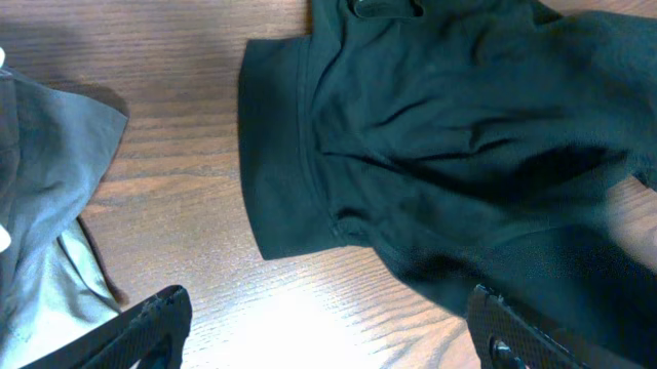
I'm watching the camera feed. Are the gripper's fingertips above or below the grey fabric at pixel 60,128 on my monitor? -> The gripper's fingertips appear below the grey fabric at pixel 60,128 in the picture.
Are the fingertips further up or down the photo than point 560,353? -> The fingertips are further up in the photo.
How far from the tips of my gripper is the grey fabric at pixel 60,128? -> I estimate 21.8 centimeters.
